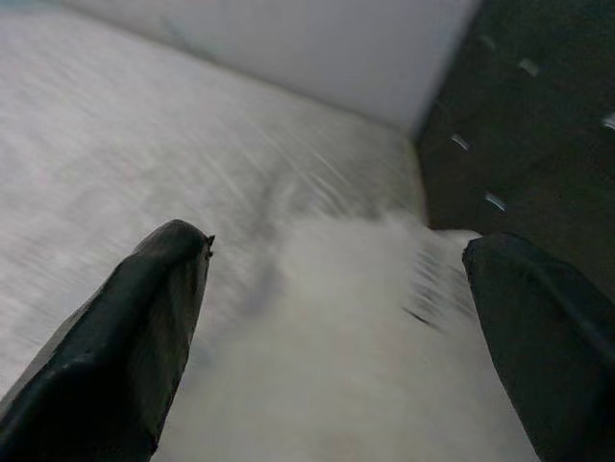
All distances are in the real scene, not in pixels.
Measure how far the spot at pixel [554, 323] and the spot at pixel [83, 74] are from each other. about 113.6 centimeters
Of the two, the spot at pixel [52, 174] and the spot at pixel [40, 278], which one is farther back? the spot at pixel [52, 174]
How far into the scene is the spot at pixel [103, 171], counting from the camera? about 68.7 centimeters
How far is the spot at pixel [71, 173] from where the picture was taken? about 65.7 centimeters
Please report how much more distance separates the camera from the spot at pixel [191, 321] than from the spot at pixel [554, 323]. about 2.2 centimeters
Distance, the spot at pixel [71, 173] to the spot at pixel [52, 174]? about 2.8 centimeters
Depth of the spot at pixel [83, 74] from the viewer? about 95.3 centimeters
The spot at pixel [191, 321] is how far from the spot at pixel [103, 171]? about 69.4 centimeters
